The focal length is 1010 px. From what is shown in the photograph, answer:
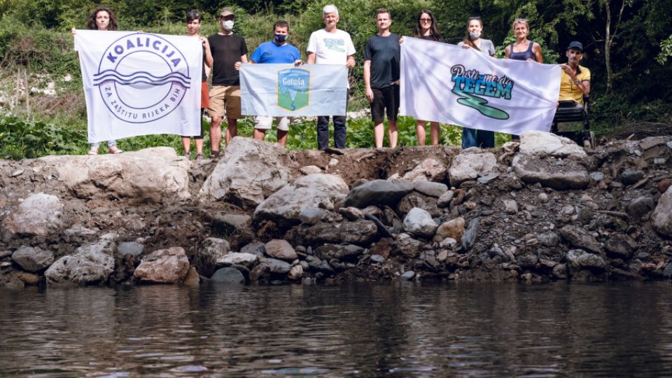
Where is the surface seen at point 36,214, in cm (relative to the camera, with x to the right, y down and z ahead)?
(-406, 35, 1377)

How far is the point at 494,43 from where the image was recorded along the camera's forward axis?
24.9m

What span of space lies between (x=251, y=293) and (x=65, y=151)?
27.5ft

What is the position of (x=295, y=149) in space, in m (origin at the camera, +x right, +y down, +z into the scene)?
(-0.72, -0.70, 17.89)

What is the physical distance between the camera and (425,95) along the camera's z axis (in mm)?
15273

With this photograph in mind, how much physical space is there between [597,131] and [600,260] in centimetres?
937

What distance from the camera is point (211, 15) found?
3056 centimetres

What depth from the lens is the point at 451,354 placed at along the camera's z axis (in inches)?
261

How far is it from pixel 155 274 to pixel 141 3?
785 inches

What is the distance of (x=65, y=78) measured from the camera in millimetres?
26812

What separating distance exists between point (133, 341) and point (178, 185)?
7.39 m

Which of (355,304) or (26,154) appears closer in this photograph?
(355,304)

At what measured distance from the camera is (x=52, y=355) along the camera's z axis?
689 cm

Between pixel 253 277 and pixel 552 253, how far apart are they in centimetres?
370

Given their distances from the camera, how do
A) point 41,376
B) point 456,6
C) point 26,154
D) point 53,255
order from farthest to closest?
point 456,6 → point 26,154 → point 53,255 → point 41,376

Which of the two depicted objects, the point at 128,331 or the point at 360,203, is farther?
the point at 360,203

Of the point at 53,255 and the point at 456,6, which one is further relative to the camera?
the point at 456,6

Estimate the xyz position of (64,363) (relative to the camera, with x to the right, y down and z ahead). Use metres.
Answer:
(-1.75, 1.13, 6.54)

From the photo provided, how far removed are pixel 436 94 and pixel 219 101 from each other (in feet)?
10.7

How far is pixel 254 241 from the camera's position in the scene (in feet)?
43.7

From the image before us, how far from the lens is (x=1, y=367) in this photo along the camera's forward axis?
6441 mm

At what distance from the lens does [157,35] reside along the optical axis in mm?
15281

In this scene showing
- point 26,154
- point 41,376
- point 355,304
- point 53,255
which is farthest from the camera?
point 26,154
